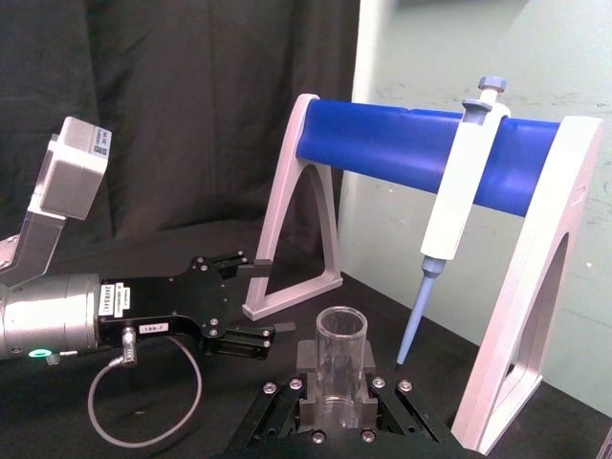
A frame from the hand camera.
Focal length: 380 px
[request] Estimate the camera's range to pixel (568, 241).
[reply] around 28.8 centimeters
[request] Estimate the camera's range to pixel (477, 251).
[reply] around 74.6 centimeters
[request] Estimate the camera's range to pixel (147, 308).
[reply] around 28.9 centimeters
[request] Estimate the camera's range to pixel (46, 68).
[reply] around 54.8 centimeters
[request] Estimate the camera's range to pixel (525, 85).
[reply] around 62.1 centimeters
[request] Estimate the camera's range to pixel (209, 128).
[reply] around 71.2 centimeters
